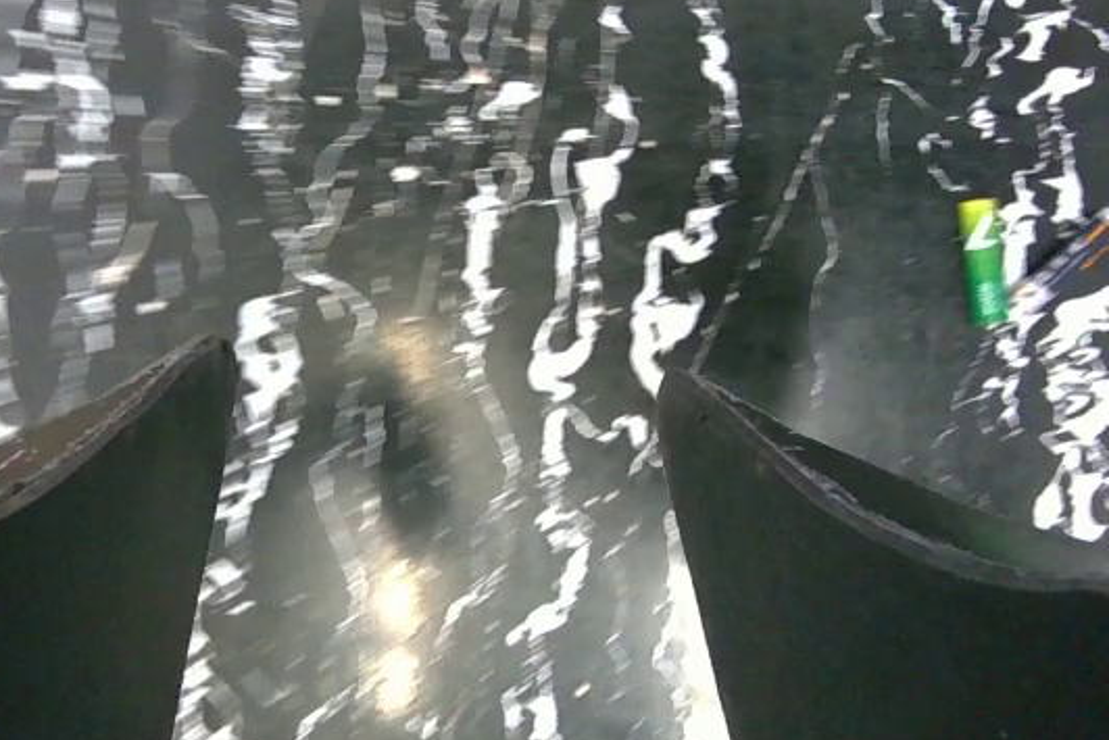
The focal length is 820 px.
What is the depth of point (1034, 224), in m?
0.28
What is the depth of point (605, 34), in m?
0.32
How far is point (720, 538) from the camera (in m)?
0.12
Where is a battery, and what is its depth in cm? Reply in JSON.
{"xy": [1078, 257], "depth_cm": 26.7}
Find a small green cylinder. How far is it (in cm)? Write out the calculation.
Position in the image: (980, 230)
Opposite edges: (977, 198), (991, 327)
Apparent size = sqrt((991 - 977)^2 + (327 - 198)^2) = 130 px
Physical size ≈ 4.4 cm
Distance from the camera = focal length * physical size / apparent size = 820 * 4.4 / 130 = 27.8 cm
